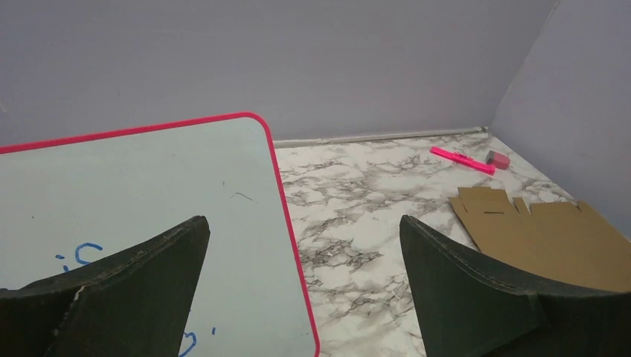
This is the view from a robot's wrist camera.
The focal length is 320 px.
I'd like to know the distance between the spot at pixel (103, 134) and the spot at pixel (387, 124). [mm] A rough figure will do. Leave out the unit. 692
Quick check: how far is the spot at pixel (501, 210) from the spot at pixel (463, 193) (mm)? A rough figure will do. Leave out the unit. 85
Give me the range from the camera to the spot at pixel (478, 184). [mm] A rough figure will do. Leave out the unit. 744
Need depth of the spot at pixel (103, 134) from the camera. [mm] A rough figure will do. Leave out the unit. 279
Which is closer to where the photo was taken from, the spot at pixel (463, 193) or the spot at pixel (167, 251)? spot at pixel (167, 251)
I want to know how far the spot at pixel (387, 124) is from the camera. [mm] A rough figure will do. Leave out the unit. 852
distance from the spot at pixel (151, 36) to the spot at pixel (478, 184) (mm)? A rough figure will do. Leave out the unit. 728
